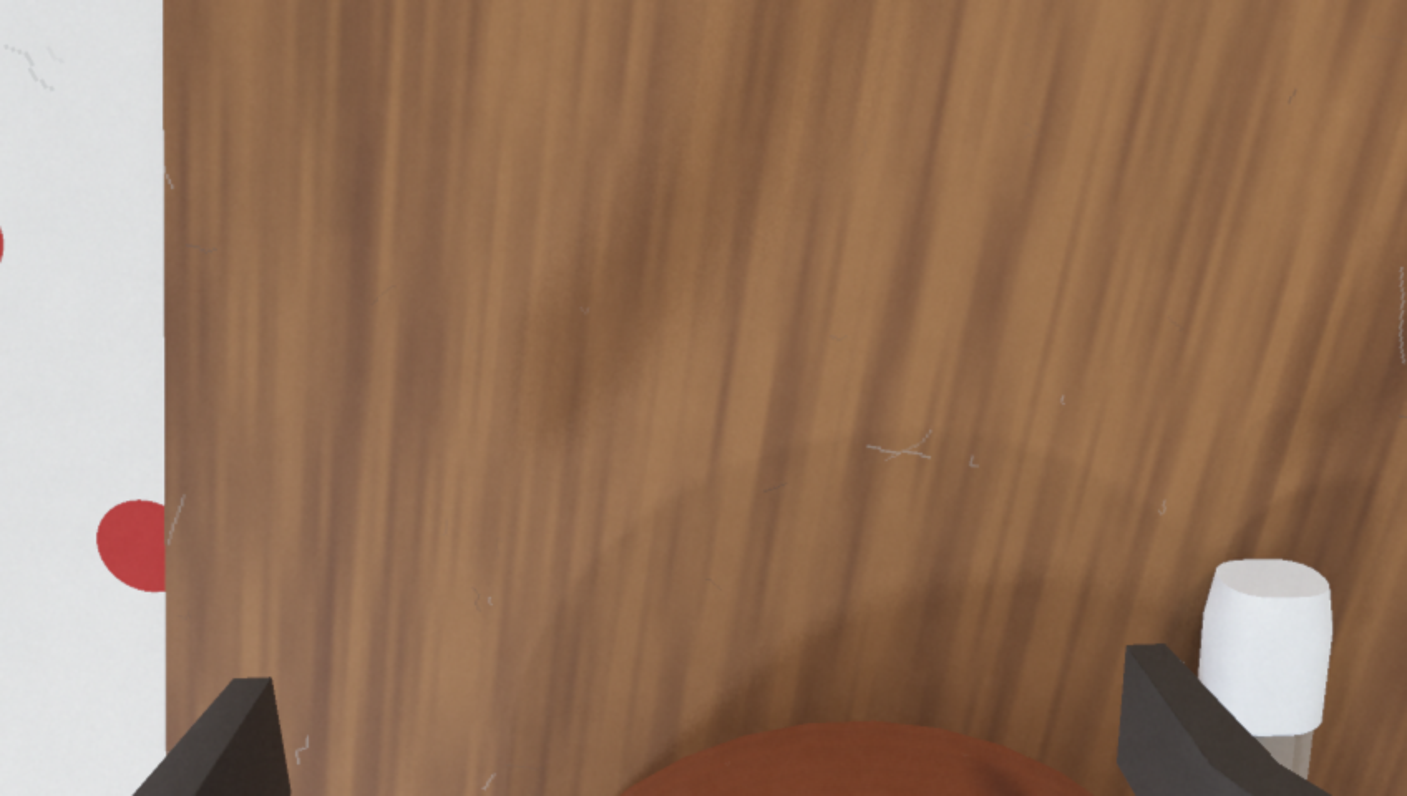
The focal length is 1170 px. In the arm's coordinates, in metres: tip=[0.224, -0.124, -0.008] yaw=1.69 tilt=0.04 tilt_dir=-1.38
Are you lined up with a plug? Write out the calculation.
Plug: pixel (1270, 652)
Where the gripper would land: (708, 595)
Error right in the image: about 0.070 m
Error up in the image: about -0.002 m
Image right, in the arm's axes = (cos(yaw), sin(yaw)) = (cos(1.69), sin(1.69)) = (-0.119, 0.993)
Image up, in the arm's axes = (-sin(yaw), cos(yaw)) = (-0.993, -0.119)
Move = error right * image right + error up * image up = 0.070 * (-0.119, 0.993) + (-0.002) * (-0.993, -0.119) = (-0.006, 0.070) m
New position = tip + move = (0.224, -0.124) + (-0.006, 0.070) = (0.218, -0.054) m
Distance to move = sqrt((-0.006)^2 + 0.070^2) = 0.070 m
Lined up (within 0.02 m)? 0.070 >= 0.02, so no
